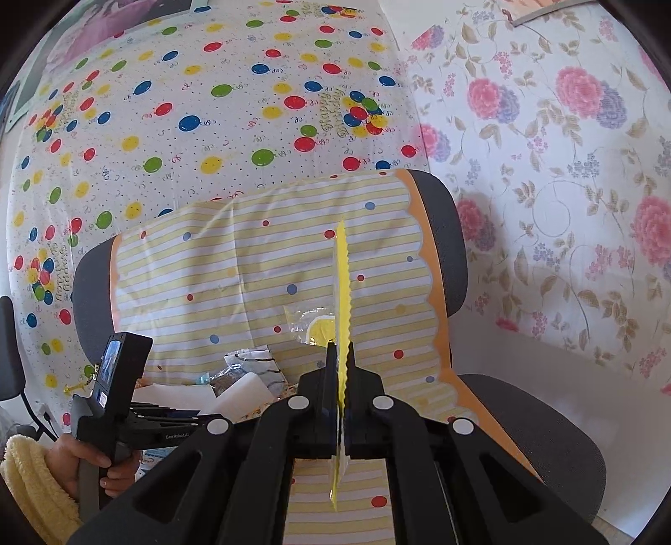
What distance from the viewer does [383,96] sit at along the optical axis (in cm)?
59.8

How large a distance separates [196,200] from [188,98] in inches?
11.22

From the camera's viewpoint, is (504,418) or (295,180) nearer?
(504,418)

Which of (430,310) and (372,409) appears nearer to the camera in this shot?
(372,409)

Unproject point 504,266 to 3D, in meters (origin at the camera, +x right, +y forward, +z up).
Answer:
(0.398, 0.526, 0.046)

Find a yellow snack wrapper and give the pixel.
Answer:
(342,289)

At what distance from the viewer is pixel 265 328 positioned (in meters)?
0.355

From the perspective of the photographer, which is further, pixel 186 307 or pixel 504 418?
pixel 186 307

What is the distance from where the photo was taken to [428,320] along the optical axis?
38.2cm

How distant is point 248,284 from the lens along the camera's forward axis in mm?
351

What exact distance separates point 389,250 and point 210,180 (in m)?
0.424

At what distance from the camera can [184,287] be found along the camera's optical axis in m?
0.336

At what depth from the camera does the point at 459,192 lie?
0.606 metres

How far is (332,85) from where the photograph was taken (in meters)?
0.545

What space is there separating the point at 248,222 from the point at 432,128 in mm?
598

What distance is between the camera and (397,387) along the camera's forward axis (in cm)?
37.7

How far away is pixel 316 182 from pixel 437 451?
0.408 m

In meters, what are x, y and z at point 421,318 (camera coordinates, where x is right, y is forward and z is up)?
(0.128, 0.382, -0.050)
